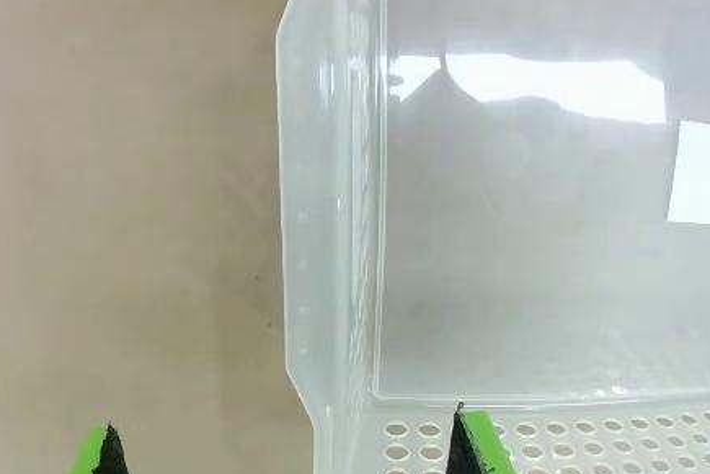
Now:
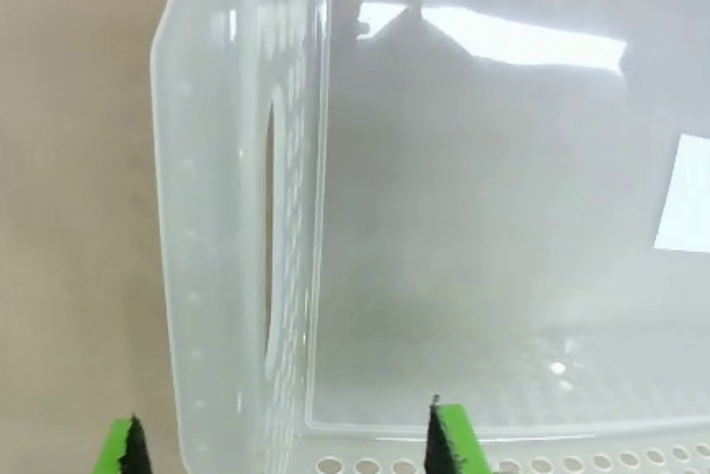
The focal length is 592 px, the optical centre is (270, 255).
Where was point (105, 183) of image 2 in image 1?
[201, 177]
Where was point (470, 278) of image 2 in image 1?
[512, 252]
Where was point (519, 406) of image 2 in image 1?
[562, 373]
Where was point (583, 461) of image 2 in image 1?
[621, 423]
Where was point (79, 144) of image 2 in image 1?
[179, 144]
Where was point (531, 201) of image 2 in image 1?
[558, 183]
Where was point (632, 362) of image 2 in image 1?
[659, 329]
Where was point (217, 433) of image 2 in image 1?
[316, 339]
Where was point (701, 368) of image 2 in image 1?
out of view
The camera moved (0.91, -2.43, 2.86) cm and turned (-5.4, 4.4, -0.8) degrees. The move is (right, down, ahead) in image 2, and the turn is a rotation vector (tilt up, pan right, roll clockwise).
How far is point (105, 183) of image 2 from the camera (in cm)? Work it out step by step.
Same point in image 1: (201, 177)
Lens distortion: small
Without the rotation = (201, 177) rotated by (5.4, -4.4, 0.8) degrees = (154, 117)
Parallax in y = 117 - 183 = -66 px
Pixels from centre = 117 - 255 = -138 px
Depth = (focal length * move down - pixels from centre * move ahead) / parallax = (592 * (-2.43) - (-138) * 2.86) / (-66) = (-1438.56 - (-394.68)) / (-66) = -1043.88 / (-66) = 15.8 cm
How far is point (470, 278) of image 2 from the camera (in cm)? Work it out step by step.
Same point in image 1: (512, 252)
Lens distortion: too large to triangulate
Depth ~ 16.2 cm
